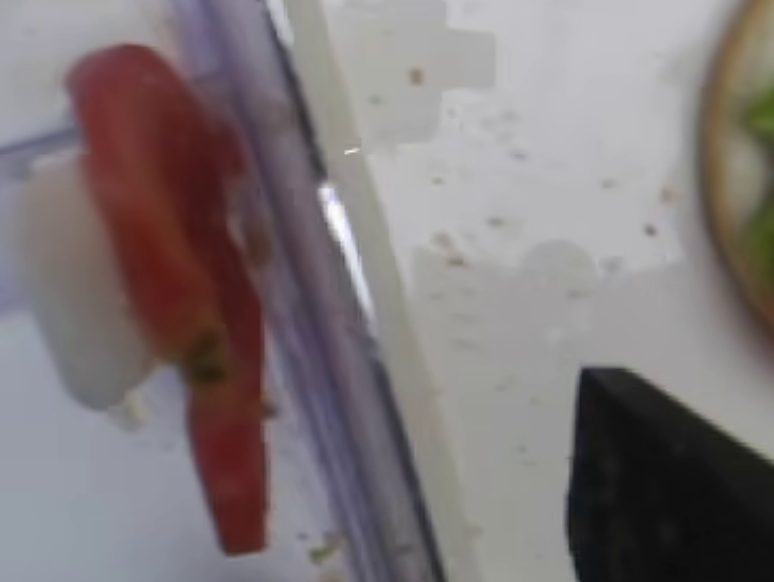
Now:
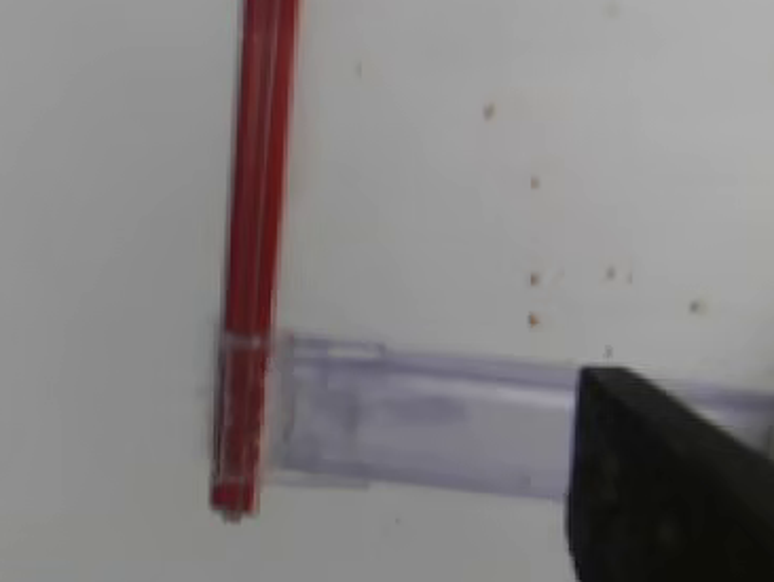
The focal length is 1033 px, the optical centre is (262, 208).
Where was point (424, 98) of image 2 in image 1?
out of view
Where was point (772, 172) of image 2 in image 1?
[48, 515]
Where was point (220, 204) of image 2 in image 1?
out of view
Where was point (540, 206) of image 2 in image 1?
out of view
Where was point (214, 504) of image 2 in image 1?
out of view
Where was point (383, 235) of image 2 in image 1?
out of view
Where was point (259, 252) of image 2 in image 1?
out of view
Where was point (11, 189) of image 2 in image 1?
out of view
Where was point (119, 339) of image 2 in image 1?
out of view
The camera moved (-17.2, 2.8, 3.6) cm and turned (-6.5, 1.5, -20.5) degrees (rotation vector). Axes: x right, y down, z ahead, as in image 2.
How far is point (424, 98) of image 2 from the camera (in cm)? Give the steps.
Same point in image 1: out of view, so can't triangulate
Depth ≈ 20.7 cm
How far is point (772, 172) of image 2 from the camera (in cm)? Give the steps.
Same point in image 1: (48, 515)
Lens distortion: small
Without the rotation = (48, 515) rotated by (6.5, -1.5, 20.5) degrees = (-47, 299)
Shift in x = -47 - 772 = -819 px
Pixels from centre = -47 - 262 = -309 px
Depth = (focal length · move right - pixels from centre · move ahead) / shift = (1033 · (-17.2) - (-309) · 3.6) / (-819) = (-17767.6 - (-1112.4)) / (-819) = -16655.2 / (-819) = 20.3 cm
